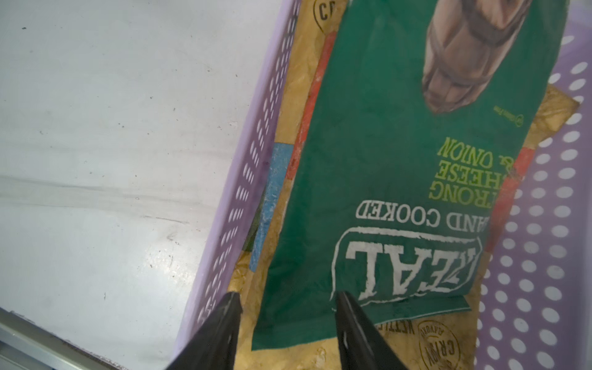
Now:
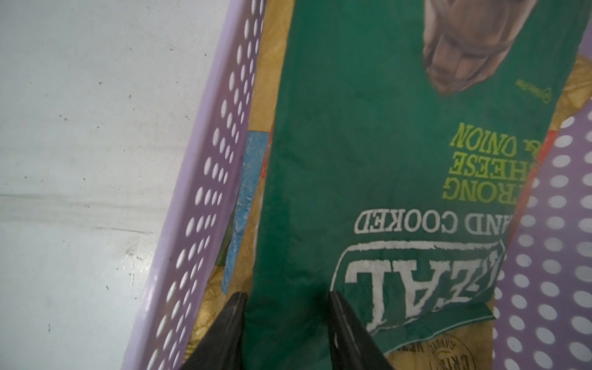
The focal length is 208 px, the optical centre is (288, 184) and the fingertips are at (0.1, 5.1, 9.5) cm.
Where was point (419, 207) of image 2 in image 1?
[409, 203]
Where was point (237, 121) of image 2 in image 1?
[264, 134]
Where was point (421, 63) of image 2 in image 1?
[419, 88]
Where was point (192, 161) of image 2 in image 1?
[238, 164]
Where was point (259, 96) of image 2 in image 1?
[285, 115]
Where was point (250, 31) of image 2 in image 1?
[279, 66]
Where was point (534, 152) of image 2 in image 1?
[507, 166]
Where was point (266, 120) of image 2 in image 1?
[290, 135]
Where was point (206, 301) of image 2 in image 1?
[234, 279]
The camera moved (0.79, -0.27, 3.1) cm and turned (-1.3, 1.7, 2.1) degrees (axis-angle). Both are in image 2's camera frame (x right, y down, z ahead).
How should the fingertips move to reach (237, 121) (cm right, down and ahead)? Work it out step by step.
Match in image 1: (264, 134)
Lens distortion: small
With the camera's turn undone = (264, 134) rotated by (1.3, -1.7, -2.1) degrees = (256, 130)
Parallax in x = 256 - 237 = 19 px
Pixels from centre = 256 - 288 = -32 px
Depth = (focal length * move right - pixels from centre * move ahead) / parallax = (208 * 0.79 - (-32) * 3.1) / 19 = (164.32 - (-99.2)) / 19 = 263.52 / 19 = 13.9 cm
Right of the camera ~ -3.4 cm
Down from the camera ~ -3.9 cm
From the fingertips = (right, down, depth) - fingertips = (-3.4, -3.9, 13.9) - (0.1, 5.1, 9.5) = (-3.5, -9.0, 4.4) cm
If I closed now, would that point be between the fingertips? no
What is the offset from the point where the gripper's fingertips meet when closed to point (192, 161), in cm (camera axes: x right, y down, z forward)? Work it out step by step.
Match in image 1: (238, 164)
Lens distortion: small
With the camera's turn undone = (238, 164) rotated by (1.3, -1.7, -2.1) degrees = (231, 161)
Parallax in x = 231 - 192 = 39 px
Pixels from centre = 231 - 288 = -57 px
Depth = (focal length * move right - pixels from centre * move ahead) / parallax = (208 * 0.79 - (-57) * 3.1) / 39 = (164.32 - (-176.7)) / 39 = 341.02 / 39 = 8.7 cm
Right of the camera = (x - centre x) * depth / focal length = (192 - 288) * 8.7 / 208 = -4.0 cm
Down from the camera = (y - centre y) * depth / focal length = (161 - 184) * 8.7 / 208 = -1.0 cm
From the fingertips = (right, down, depth) - fingertips = (-4.0, -1.0, 8.7) - (0.1, 5.1, 9.5) = (-4.1, -6.1, -0.8) cm
If I closed now, would that point be between the fingertips? no
